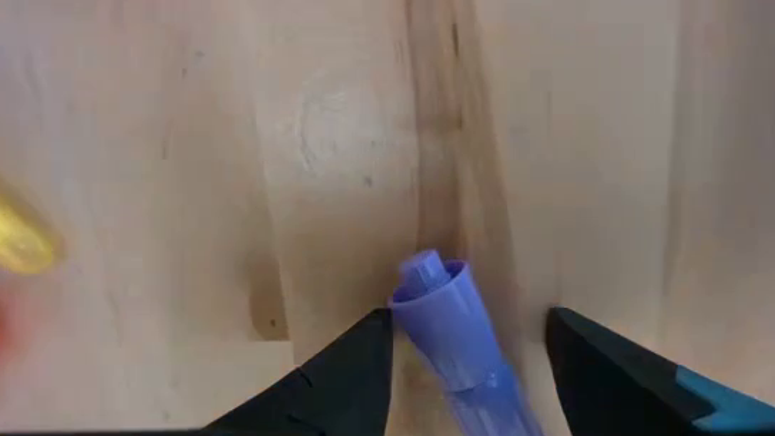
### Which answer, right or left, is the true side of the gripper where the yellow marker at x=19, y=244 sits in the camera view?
left

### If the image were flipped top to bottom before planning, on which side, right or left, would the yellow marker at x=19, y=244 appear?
left

